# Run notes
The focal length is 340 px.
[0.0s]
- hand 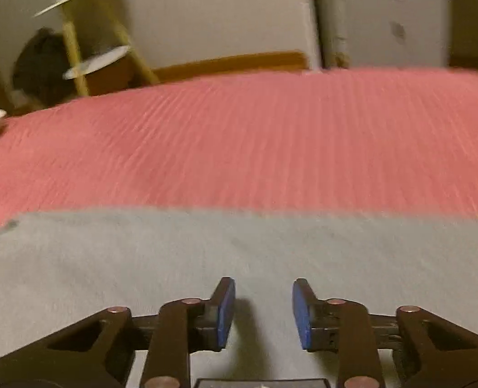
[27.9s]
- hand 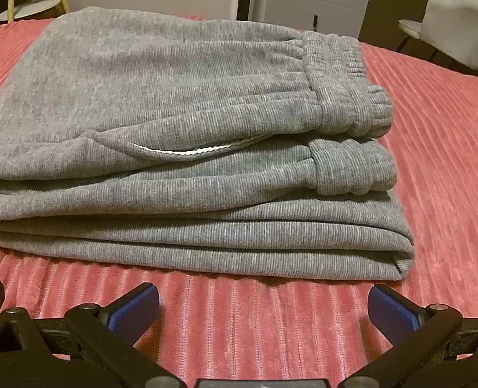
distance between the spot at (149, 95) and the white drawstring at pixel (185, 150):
90 millimeters.
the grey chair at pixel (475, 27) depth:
942 millimeters.
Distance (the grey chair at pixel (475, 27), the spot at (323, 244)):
1320 millimeters.
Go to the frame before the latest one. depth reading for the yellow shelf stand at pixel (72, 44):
1773 millimeters.
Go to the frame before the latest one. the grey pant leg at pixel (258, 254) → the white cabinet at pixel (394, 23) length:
1272 millimeters.
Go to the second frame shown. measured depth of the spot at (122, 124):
200 millimeters.
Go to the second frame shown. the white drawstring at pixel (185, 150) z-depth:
191 millimeters.
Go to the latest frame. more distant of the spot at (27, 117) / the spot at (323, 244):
The spot at (27, 117).
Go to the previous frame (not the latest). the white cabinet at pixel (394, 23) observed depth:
1078 millimeters.
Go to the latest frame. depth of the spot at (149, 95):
251 millimeters.
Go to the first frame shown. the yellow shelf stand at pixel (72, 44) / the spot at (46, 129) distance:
1662 millimeters.
